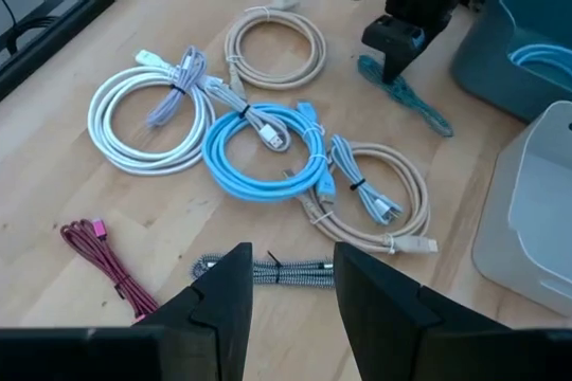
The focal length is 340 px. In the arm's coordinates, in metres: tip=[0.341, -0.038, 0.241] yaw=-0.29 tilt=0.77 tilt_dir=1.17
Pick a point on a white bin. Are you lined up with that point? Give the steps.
White bin: pixel (534, 264)
Spot straight below the gripper: (245, 314)
Gap right in the picture ≈ 0.242 m
Gap up in the picture ≈ 0.035 m
Picture right, in the arm's axes = (cos(yaw), sin(yaw)) = (cos(-0.29), sin(-0.29)) = (0.958, -0.286)
Picture up, in the arm's axes = (-sin(yaw), cos(yaw)) = (0.286, 0.958)
Move = gap right × picture right + gap up × picture up = 0.242 × (0.958, -0.286) + 0.035 × (0.286, 0.958) = (0.242, -0.036) m
New position = tip + move = (0.341, -0.038) + (0.242, -0.036) = (0.583, -0.074) m
Distance to move = √(0.242² + (-0.036)²) = 0.245 m
Lined up (within 0.02 m)? 0.245 ≥ 0.02, so no
